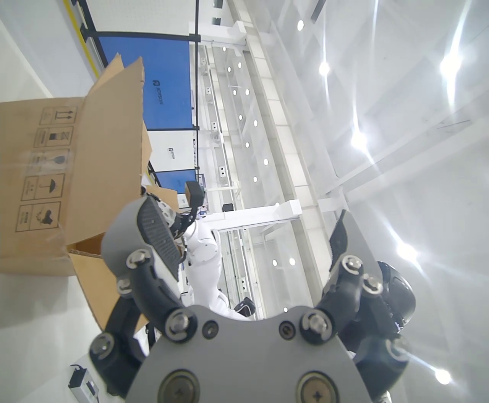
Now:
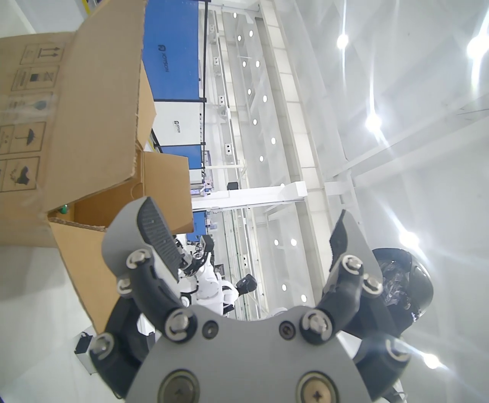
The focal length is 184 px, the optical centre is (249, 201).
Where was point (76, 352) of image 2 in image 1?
[70, 386]
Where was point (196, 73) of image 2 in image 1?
[189, 102]
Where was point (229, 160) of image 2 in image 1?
[223, 182]
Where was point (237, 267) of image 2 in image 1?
[235, 291]
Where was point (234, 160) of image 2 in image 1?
[228, 182]
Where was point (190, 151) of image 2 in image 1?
[185, 175]
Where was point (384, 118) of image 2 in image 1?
[369, 136]
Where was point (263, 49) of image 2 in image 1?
[251, 78]
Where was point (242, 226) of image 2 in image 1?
[238, 248]
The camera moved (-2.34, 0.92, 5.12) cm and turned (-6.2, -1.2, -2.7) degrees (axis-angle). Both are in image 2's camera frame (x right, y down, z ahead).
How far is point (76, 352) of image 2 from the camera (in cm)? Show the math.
Match in image 1: (70, 386)
Lens distortion: too large to triangulate
Depth ≈ 104.6 cm
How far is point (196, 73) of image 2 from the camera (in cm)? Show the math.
Match in image 1: (189, 102)
Lens distortion: small
With the camera's turn undone = (189, 102) rotated by (6.2, 1.2, 2.7) degrees = (195, 73)
Shift in x = 195 - 196 = -1 px, too small to triangulate
Depth ≈ 241.4 cm
